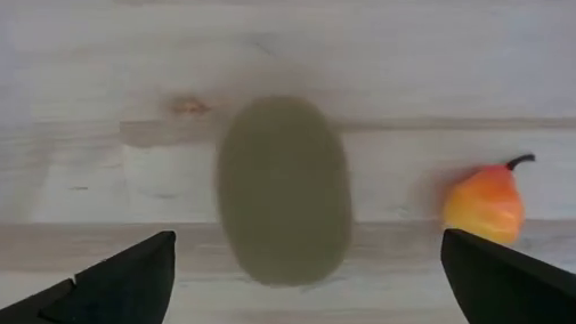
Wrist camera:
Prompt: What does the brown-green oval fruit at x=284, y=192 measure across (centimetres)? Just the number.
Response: 6.1

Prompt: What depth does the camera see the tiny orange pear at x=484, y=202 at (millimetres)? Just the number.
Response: 146

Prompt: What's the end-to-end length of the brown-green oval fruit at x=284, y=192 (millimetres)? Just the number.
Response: 90

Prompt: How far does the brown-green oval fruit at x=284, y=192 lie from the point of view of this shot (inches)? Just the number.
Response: 6.5

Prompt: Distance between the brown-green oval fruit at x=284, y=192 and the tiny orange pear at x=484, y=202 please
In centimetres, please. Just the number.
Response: 8.1

